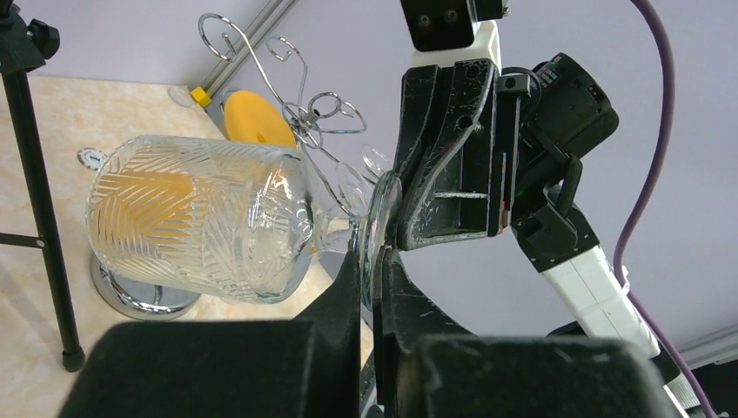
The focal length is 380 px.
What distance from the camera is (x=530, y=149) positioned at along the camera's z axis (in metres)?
0.297

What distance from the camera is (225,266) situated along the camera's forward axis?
0.432 ft

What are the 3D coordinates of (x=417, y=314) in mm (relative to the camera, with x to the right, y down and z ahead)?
(9, 23, 82)

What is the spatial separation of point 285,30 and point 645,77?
689 millimetres

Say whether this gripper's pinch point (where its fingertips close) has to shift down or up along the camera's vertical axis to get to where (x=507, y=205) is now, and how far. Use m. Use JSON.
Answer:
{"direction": "up", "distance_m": 0.021}

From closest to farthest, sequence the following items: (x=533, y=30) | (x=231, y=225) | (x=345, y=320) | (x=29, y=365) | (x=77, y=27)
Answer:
1. (x=345, y=320)
2. (x=231, y=225)
3. (x=29, y=365)
4. (x=77, y=27)
5. (x=533, y=30)

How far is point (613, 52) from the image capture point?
2.068 feet

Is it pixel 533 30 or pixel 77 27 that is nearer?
pixel 77 27

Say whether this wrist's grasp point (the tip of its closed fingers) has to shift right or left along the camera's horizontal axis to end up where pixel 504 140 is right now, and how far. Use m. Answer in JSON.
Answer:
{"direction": "right", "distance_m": 0.078}

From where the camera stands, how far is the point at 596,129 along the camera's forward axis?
278 mm

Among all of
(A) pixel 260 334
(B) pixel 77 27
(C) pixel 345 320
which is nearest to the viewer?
(A) pixel 260 334

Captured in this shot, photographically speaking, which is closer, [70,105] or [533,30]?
[70,105]

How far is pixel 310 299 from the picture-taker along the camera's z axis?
0.743 meters

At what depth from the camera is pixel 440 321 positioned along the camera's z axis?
7.7 cm

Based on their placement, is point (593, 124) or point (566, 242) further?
point (566, 242)

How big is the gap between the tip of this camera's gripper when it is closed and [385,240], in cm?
0.8

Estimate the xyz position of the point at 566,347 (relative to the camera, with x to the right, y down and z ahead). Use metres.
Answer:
(0.017, 0.012, 0.034)

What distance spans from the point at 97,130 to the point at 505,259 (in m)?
0.768

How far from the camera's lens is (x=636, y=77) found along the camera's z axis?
63.0cm

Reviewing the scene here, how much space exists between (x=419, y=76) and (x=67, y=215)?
0.497 metres

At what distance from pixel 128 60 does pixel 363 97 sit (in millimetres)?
432

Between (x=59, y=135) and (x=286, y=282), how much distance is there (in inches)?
22.86

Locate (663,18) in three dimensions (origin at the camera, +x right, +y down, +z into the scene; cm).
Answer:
(46.6, -30.7, 60.1)

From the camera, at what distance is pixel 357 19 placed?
0.752m

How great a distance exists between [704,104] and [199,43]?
3.011 ft

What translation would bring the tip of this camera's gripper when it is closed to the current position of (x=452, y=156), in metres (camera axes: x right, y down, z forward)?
(0.039, -0.046, 0.041)

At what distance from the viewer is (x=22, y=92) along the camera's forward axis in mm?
263
